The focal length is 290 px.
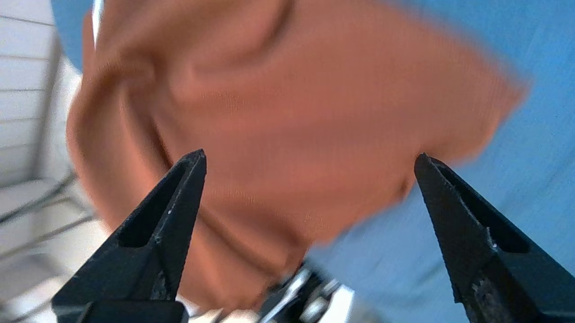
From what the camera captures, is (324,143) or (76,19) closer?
(324,143)

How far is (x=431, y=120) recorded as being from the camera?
0.588 feet

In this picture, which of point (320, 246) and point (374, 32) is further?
point (320, 246)

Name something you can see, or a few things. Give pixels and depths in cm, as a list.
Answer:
- garment (287, 112): 19.9 cm

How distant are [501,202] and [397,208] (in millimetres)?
64

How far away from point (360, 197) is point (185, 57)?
6.45 inches

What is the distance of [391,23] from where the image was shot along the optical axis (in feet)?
0.535

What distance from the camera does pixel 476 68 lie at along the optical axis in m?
0.160

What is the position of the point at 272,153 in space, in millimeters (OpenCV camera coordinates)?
(-12, -6, 209)

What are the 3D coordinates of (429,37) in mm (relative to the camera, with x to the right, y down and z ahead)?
(79, -70, 161)

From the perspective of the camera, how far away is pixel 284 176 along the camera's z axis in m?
0.213

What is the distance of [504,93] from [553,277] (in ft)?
0.444

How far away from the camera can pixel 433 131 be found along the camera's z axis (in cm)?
18.1

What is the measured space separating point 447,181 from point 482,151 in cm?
11.2

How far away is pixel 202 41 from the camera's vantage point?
200 mm

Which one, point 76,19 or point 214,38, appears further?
point 76,19

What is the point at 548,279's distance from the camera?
0.061 metres

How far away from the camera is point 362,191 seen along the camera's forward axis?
0.210m
